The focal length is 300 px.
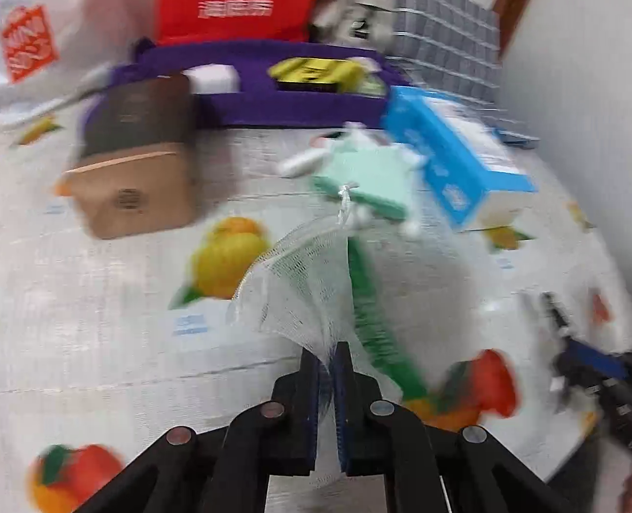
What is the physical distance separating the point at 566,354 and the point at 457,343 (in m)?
0.09

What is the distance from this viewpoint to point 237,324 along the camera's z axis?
0.525 feet

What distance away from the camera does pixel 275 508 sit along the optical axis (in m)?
0.11

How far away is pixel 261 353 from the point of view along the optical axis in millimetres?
153

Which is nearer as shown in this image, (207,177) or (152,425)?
(152,425)

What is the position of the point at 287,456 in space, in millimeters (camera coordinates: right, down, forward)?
(-7, 47, 59)

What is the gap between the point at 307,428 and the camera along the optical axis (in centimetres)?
6.8

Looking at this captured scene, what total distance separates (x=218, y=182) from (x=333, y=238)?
122mm

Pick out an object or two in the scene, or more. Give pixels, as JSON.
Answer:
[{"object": "white mesh pouch", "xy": [299, 287]}]

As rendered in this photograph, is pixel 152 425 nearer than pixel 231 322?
Yes

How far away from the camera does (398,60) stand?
372 mm

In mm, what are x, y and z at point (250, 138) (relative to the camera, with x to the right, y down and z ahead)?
(-61, -111, 261)

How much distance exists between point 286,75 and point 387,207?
231 millimetres

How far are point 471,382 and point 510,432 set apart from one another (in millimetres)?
52

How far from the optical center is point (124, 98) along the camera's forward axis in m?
0.17

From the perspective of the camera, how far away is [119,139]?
5.67 inches

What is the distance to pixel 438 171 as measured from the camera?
0.799 ft

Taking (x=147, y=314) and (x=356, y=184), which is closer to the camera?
(x=147, y=314)
